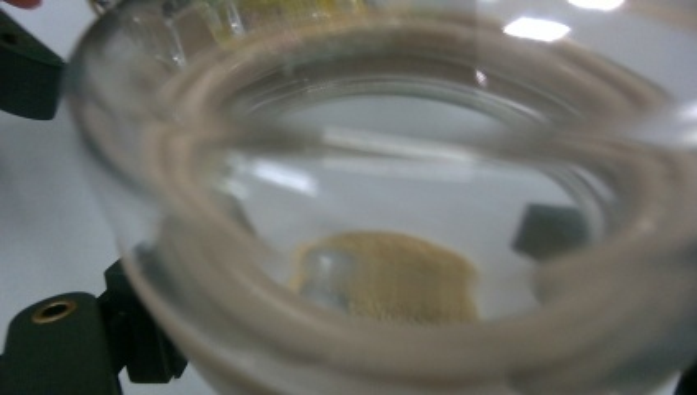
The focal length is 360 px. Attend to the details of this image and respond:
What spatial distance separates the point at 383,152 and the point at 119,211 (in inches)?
5.97

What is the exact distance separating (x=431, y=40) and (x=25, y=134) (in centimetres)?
27.4

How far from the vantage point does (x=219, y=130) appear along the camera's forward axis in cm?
23.2

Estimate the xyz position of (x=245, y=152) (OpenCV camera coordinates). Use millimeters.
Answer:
(-63, -28, 222)

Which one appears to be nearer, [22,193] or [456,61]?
[22,193]

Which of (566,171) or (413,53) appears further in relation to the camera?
(413,53)

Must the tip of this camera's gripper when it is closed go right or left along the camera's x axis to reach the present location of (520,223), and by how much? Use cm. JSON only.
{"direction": "right", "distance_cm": 8.4}

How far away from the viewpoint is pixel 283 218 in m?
0.189

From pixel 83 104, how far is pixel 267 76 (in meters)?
0.121

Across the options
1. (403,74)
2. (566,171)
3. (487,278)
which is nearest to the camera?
(487,278)

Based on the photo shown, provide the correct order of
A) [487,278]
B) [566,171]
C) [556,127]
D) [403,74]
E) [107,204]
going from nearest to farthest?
[487,278]
[107,204]
[566,171]
[556,127]
[403,74]

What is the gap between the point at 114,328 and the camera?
6.8cm

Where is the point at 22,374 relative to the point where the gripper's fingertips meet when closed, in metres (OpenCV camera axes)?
(-0.056, 0.019, -0.061)

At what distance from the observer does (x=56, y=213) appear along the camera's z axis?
167 millimetres

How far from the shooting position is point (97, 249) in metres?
0.154

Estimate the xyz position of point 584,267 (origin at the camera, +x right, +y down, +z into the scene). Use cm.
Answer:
(11.1, 3.3, 16.7)

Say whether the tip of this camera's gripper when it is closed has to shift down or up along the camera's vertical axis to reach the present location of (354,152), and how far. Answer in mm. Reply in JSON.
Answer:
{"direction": "up", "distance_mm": 35}

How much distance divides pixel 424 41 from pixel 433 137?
0.090 metres

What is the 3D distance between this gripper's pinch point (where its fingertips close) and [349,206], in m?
0.084

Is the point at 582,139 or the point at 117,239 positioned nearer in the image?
the point at 117,239

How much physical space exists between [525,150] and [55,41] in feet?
1.125

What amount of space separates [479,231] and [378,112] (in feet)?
0.375

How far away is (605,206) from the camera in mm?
202

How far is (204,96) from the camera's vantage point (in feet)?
0.819

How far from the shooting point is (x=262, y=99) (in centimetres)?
26.3

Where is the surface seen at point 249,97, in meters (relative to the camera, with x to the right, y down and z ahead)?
(-0.072, -0.073, 0.261)

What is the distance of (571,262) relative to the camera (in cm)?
17.0
